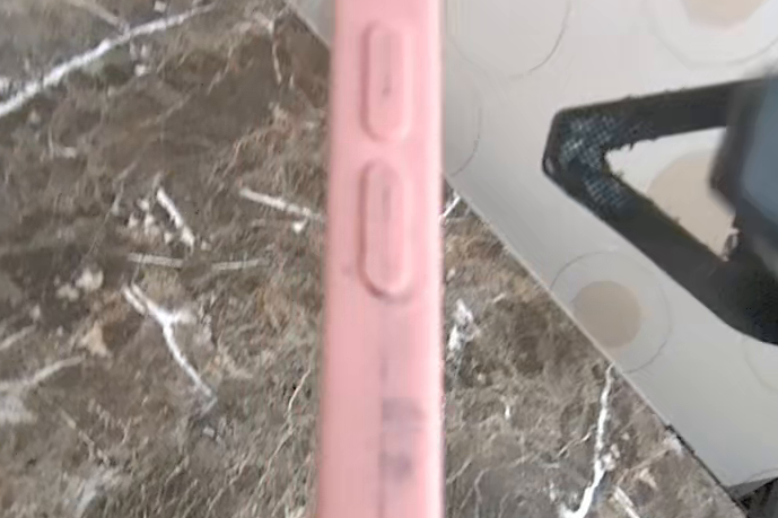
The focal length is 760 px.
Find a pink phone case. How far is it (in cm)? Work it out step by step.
Location: (377, 377)
Edge pixels: (322, 379), (443, 379)
Size in pixels = 443 - 322 = 121 px
Physical size ≈ 1.1 cm
Distance = focal length × physical size / size in pixels = 760 × 1.1 / 121 = 6.9 cm
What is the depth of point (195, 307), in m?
0.412
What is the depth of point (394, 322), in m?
0.067
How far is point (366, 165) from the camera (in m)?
0.071
